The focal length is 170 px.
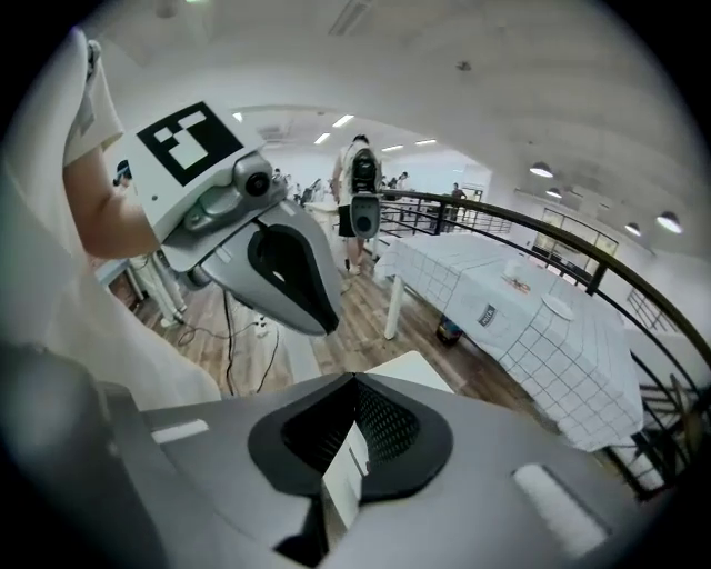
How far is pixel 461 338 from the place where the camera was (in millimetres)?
1218

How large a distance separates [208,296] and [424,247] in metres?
2.21

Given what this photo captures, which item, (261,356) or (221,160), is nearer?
(221,160)

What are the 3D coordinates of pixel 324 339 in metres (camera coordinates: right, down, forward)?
(-0.226, 0.377, 1.193)

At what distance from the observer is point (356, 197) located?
1412 millimetres

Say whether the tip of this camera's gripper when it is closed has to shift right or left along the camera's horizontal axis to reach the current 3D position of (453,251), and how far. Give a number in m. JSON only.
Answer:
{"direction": "right", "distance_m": 0.479}

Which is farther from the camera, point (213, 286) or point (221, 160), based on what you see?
point (213, 286)

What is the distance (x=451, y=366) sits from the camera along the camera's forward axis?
101.0 cm

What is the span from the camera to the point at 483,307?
0.50 meters

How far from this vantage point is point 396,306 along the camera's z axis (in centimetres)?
104.6

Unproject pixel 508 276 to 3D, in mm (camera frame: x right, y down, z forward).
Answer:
(601, -48, 527)

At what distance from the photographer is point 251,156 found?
86 millimetres

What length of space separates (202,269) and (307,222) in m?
0.09

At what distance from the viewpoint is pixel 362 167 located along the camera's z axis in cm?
132.8

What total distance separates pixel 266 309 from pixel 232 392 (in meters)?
1.15

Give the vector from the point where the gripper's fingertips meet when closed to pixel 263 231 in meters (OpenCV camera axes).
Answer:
(-0.062, -0.096, 0.008)

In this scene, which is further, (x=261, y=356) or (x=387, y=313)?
(x=387, y=313)

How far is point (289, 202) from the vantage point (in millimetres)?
127

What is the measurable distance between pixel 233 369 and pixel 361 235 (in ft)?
5.03

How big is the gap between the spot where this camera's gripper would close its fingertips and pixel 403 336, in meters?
1.24

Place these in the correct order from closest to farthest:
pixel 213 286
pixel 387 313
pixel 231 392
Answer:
pixel 231 392 < pixel 387 313 < pixel 213 286

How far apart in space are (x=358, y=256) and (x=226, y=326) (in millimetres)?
1527

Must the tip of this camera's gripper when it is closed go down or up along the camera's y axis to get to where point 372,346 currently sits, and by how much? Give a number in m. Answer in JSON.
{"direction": "down", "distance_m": 0.362}

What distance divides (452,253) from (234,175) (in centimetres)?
81.6

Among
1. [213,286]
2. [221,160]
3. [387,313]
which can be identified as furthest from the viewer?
[213,286]

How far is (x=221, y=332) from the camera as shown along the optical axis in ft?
3.78

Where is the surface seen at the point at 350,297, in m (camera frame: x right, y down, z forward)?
(-0.052, 0.089, 1.639)
